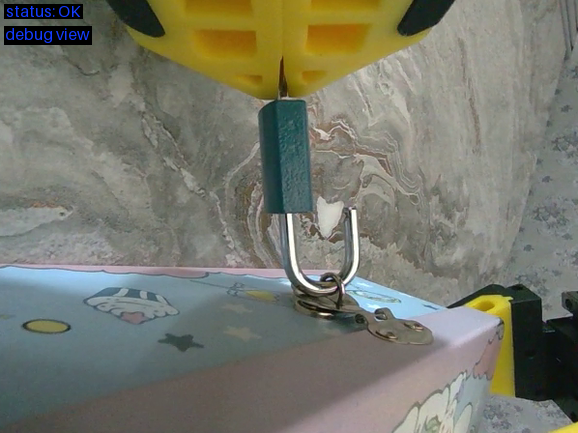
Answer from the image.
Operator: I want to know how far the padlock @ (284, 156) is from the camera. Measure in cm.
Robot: 8.4
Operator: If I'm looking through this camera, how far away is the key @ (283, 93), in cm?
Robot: 8.9
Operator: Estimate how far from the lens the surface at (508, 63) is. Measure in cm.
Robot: 34.4
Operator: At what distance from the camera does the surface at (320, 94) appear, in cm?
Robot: 14.9
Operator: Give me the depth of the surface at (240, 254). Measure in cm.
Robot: 13.3
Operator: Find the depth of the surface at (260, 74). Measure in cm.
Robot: 7.9
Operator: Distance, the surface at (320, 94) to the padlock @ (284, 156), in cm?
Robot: 7.5
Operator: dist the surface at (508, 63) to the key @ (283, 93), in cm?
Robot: 34.3
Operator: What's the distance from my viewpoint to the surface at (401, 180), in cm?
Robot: 22.1
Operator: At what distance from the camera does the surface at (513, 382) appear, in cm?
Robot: 19.2
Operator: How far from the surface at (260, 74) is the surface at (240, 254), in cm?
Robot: 7.0
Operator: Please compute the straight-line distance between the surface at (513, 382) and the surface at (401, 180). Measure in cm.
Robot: 12.1
